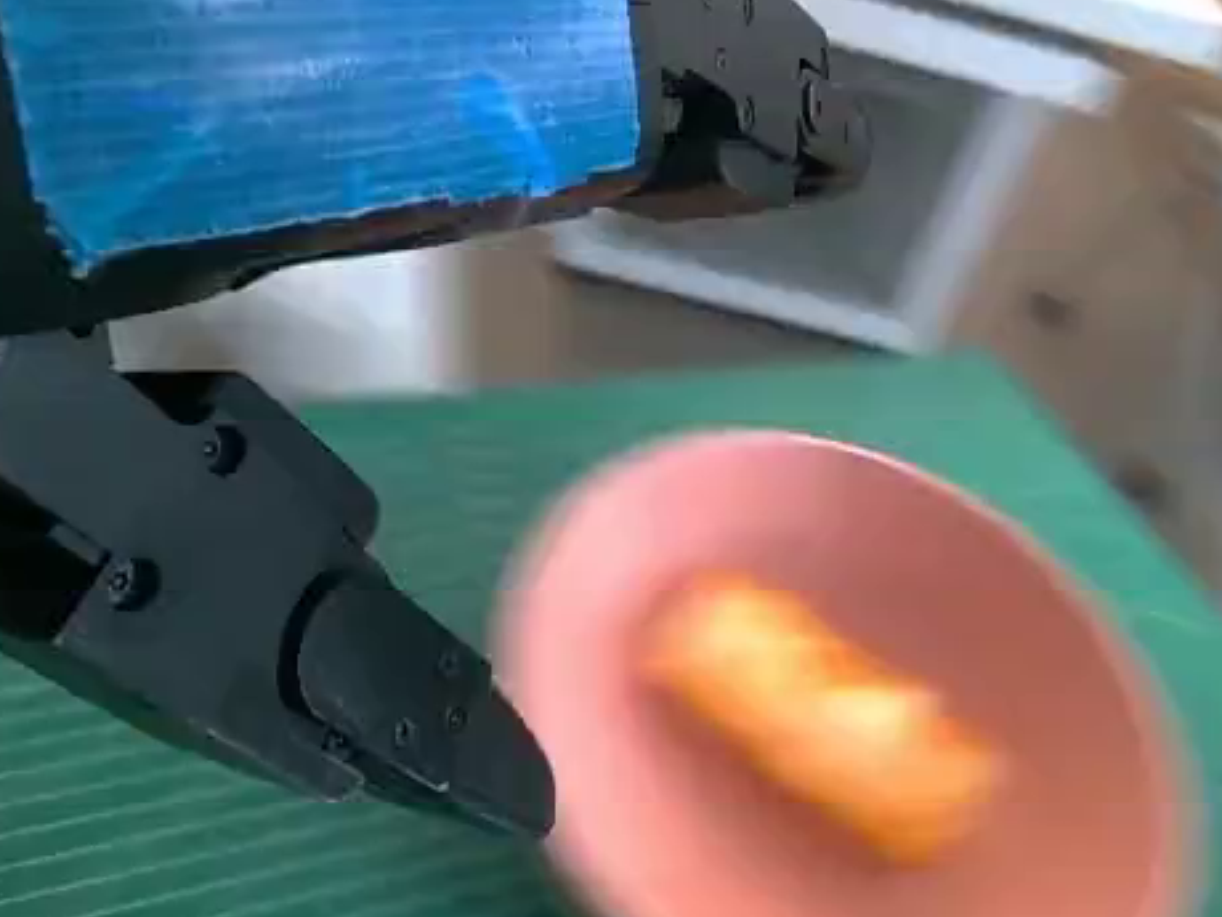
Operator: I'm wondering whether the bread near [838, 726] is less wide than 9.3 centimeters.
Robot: Yes.
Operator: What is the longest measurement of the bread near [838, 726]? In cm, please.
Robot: That's around 12.0 centimeters.
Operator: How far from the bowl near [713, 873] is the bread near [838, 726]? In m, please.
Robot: The distance is about 0.059 meters.
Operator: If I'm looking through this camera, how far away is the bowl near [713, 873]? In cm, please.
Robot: About 30.6 centimeters from the camera.
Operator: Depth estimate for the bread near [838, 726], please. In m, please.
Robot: 0.330 meters or so.
